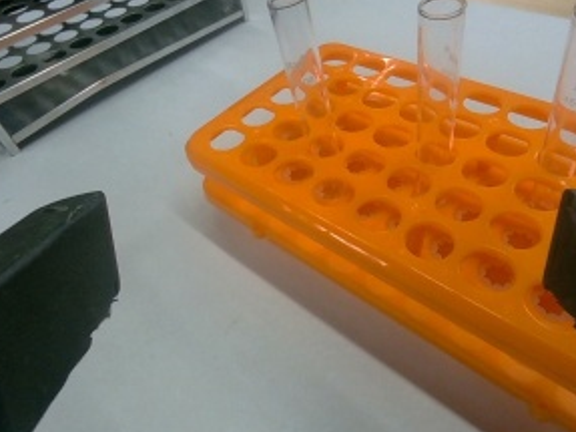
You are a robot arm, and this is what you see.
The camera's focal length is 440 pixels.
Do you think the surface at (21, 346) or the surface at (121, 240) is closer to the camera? surface at (21, 346)
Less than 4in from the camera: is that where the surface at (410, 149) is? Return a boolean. false
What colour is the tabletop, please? White or pale grey
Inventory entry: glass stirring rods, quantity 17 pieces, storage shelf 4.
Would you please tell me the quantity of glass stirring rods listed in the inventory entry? 17 pieces
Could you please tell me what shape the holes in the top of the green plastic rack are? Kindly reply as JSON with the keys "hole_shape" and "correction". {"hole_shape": "round", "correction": "The plastic rack is orange, not green."}
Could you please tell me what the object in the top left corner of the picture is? A metal test tube rack
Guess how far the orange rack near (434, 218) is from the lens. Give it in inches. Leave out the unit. 6.5
